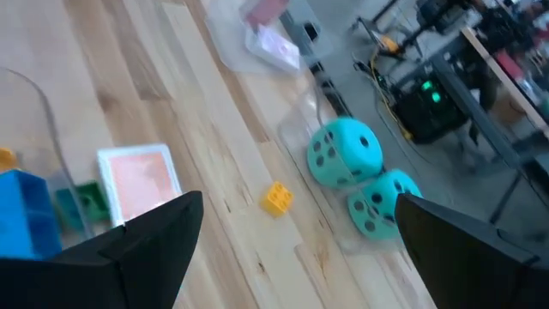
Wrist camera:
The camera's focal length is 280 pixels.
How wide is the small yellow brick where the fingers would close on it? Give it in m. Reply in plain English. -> It measures about 0.035 m.
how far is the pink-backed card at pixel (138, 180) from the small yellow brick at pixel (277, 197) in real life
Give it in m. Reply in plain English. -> That's roughly 0.159 m.
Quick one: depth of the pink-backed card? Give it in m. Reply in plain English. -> Maybe 0.270 m.
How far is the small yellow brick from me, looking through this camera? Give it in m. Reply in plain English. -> Roughly 0.348 m.
